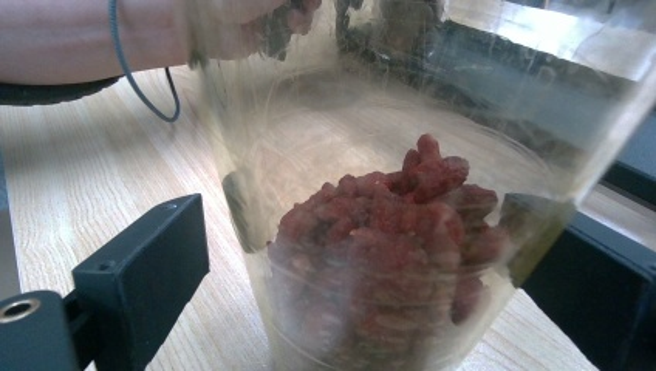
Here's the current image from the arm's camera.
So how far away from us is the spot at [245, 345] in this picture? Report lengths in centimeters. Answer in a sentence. The range from the camera to the spot at [245, 345] is 12.4cm.
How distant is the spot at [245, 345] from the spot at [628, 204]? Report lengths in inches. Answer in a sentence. Measured in 3D, the distance from the spot at [628, 204] to the spot at [245, 345] is 7.8in.
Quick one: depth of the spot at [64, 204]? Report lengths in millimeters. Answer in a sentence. The distance from the camera to the spot at [64, 204] is 177mm.
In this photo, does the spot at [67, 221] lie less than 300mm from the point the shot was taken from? Yes.
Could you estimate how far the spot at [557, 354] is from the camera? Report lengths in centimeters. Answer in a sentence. From the lens, the spot at [557, 354] is about 11.7cm away.
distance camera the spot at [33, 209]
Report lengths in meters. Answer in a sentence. The spot at [33, 209] has a depth from the camera of 0.175m.
